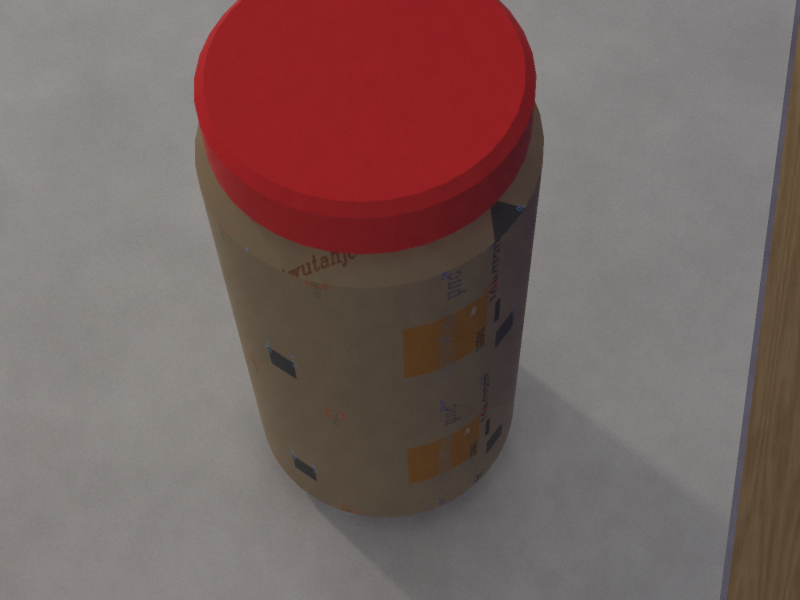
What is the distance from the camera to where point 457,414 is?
0.29 metres

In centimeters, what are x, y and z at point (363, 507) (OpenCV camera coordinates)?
(-0.9, 5.1, 32.2)

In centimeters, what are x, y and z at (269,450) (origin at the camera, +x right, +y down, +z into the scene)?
(-3.4, 4.0, 34.4)

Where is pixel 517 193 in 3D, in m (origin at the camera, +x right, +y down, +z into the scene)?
(0.022, -0.020, 0.239)

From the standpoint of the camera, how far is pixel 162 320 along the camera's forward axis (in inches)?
14.35

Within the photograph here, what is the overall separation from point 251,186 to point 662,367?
16.8 centimetres

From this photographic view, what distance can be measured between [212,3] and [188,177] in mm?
70

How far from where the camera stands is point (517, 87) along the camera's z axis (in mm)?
229

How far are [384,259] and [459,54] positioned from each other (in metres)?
0.04

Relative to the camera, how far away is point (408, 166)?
0.723 ft

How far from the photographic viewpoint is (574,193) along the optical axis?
0.38m

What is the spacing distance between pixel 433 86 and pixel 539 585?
146 millimetres

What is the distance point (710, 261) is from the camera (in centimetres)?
37.0

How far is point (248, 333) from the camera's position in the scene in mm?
274

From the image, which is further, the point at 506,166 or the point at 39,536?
the point at 39,536

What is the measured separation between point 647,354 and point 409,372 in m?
0.12

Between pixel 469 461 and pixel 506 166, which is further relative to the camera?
pixel 469 461

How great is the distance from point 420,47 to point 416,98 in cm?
1.2

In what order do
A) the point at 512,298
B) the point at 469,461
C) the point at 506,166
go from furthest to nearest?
the point at 469,461
the point at 512,298
the point at 506,166

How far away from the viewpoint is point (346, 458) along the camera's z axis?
0.979ft

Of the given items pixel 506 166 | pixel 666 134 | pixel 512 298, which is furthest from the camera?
pixel 666 134

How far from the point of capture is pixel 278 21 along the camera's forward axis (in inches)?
9.36
